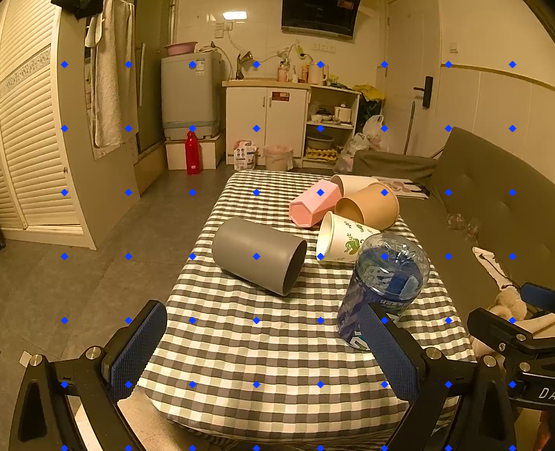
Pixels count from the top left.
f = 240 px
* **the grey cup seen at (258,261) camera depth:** 25.2 cm
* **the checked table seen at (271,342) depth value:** 22.0 cm
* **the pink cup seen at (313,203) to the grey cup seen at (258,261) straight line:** 17.6 cm
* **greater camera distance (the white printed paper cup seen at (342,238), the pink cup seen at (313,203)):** The pink cup
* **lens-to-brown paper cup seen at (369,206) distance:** 35.3 cm
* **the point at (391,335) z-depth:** 7.5 cm
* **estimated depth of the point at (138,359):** 6.7 cm
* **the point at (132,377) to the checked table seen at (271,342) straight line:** 17.9 cm
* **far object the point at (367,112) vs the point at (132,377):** The point at (367,112)
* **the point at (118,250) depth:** 103.3 cm
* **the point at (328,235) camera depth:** 33.2 cm
